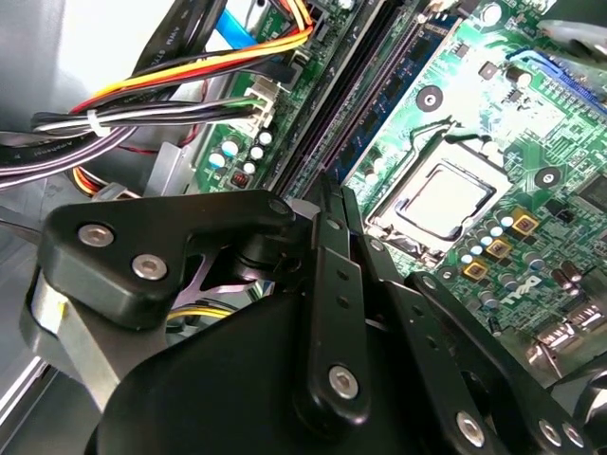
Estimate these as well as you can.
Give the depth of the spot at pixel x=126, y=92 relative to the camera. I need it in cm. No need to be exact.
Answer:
12
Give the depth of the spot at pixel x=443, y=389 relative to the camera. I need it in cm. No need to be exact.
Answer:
7
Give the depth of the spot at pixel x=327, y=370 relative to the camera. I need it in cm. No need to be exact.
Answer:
6
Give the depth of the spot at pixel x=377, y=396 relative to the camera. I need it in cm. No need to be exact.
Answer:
7
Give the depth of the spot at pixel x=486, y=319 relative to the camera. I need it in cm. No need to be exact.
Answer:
24
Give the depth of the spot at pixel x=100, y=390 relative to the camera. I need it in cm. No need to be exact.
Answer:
7
